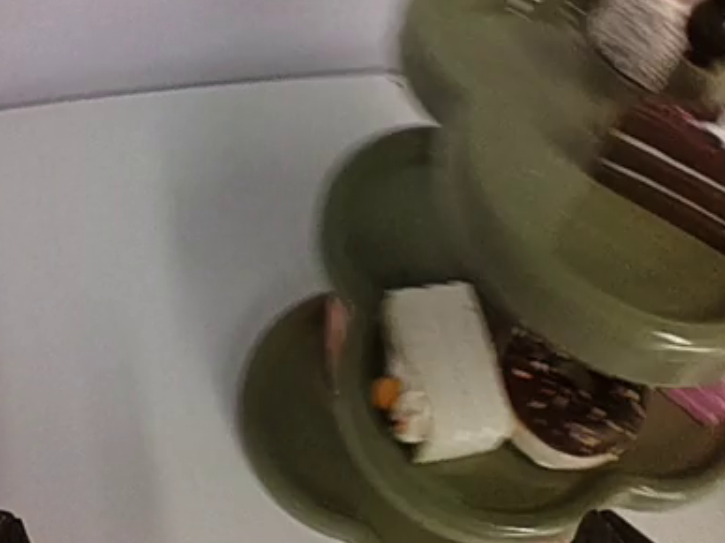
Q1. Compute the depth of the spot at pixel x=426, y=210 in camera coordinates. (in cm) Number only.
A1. 32.2

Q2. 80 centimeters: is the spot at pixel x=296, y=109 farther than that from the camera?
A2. no

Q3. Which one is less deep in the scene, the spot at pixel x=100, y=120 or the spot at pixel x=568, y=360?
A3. spot at pixel x=568, y=360

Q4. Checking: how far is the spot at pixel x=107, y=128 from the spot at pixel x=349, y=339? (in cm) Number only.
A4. 32.5

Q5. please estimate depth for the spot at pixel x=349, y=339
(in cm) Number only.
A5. 26.0

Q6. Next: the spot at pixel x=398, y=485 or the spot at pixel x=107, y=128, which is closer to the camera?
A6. spot at pixel x=398, y=485

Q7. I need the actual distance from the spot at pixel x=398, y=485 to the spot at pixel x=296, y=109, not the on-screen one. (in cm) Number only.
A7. 37.7

